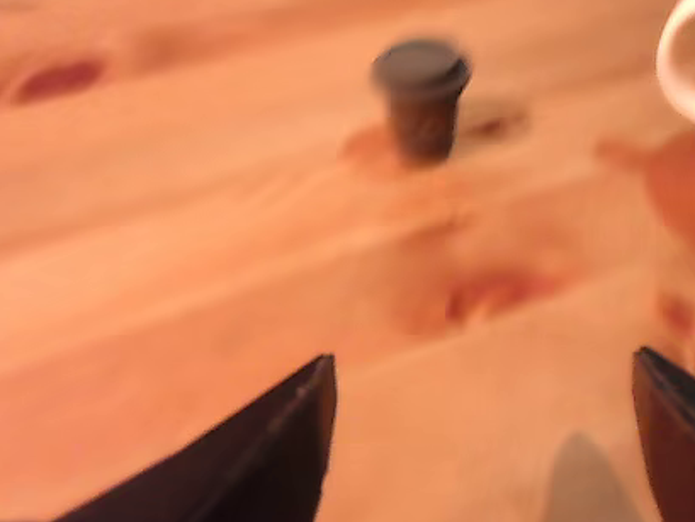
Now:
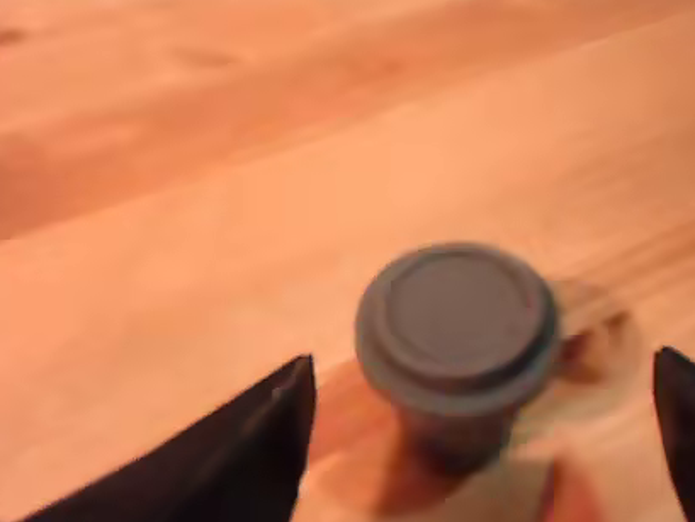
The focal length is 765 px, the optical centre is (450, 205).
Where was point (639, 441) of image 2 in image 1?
[520, 159]
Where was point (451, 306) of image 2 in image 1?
[416, 59]
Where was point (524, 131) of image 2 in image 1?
[487, 31]
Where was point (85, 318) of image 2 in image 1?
[228, 102]
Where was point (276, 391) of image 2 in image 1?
on the gripper
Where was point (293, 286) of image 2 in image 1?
[341, 94]
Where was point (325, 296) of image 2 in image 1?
[359, 99]
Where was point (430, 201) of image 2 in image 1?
hidden
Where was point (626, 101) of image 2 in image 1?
[555, 18]
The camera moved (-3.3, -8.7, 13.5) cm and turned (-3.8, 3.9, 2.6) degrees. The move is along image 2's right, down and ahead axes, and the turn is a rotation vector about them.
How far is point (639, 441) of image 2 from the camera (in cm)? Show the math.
Match in image 1: (520, 159)
Lens distortion: small
Corrected for the turn = (520, 159) rotated by (3.8, -3.9, -2.6) degrees = (465, 106)
Shift in y = 106 - 441 = -335 px
Pixels from centre = 106 - 205 = -99 px
Depth = (focal length * move down - pixels from centre * move ahead) / shift = (765 * (-8.7) - (-99) * 13.5) / (-335) = (-6655.5 - (-1336.5)) / (-335) = -5319 / (-335) = 15.9 cm
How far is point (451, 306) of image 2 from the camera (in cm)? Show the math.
Match in image 1: (416, 59)
Lens distortion: small
Corrected for the turn = (416, 59) rotated by (3.8, -3.9, -2.6) degrees = (355, 8)
Shift in y = 8 - 306 = -298 px
Pixels from centre = 8 - 205 = -197 px
Depth = (focal length * move down - pixels from centre * move ahead) / shift = (765 * (-8.7) - (-197) * 13.5) / (-298) = (-6655.5 - (-2659.5)) / (-298) = -3996 / (-298) = 13.4 cm
